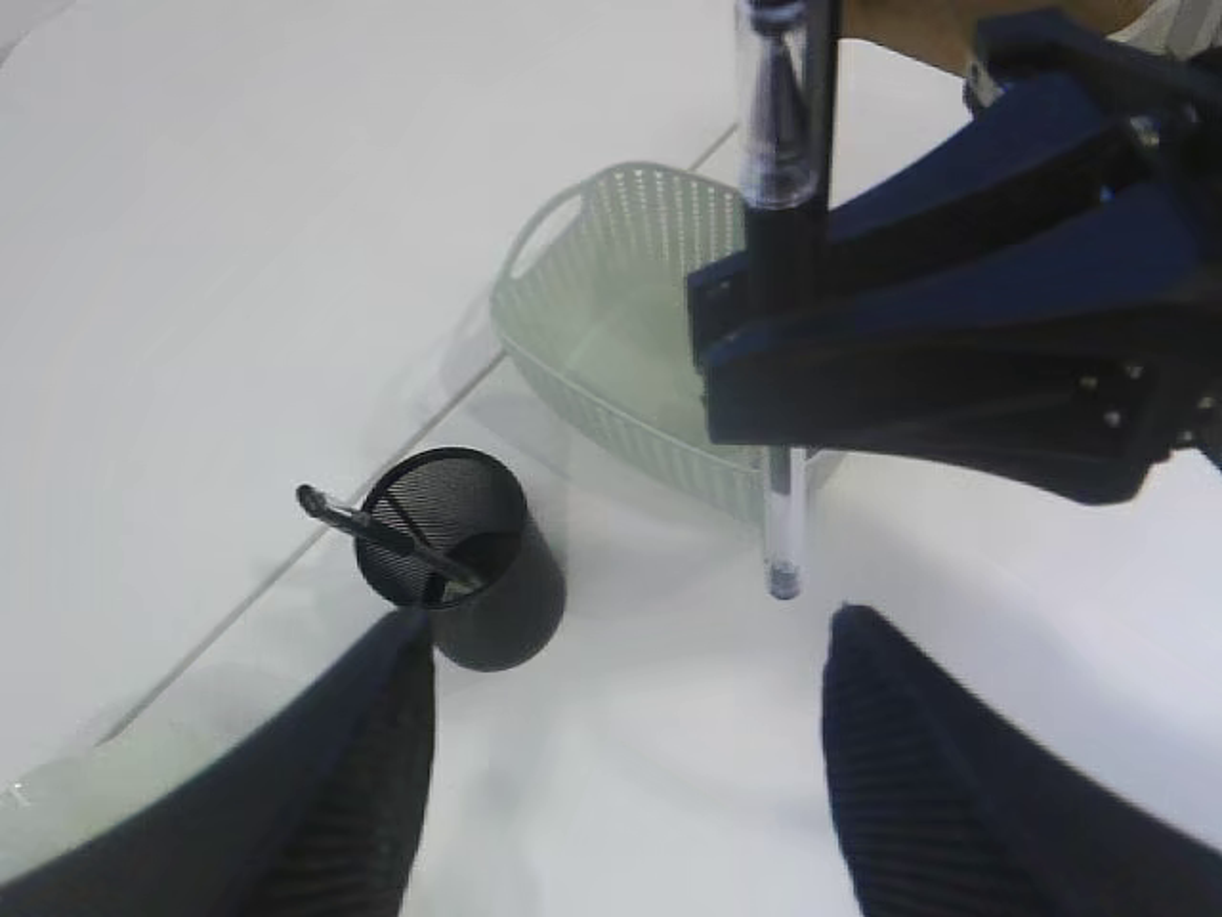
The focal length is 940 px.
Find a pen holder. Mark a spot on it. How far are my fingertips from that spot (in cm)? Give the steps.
Where the fingertips would meet: pixel (629, 674), depth ~ 12.0 cm
Pen holder: pixel (468, 554), depth ~ 52.9 cm
Forward = object depth - fingertip depth = 52.9 - 12.0 = 40.9 cm
Right of the fingertips ~ -8.3 cm
Down from the fingertips ~ 4.0 cm
Straight-line distance = sqrt(forward**2 + right**2 + down**2) = sqrt(40.9**2 + (-8.3)**2 + 4.0**2) = 41.9 cm
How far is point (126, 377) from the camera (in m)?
0.643
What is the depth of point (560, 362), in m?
0.606
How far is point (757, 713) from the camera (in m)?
0.475
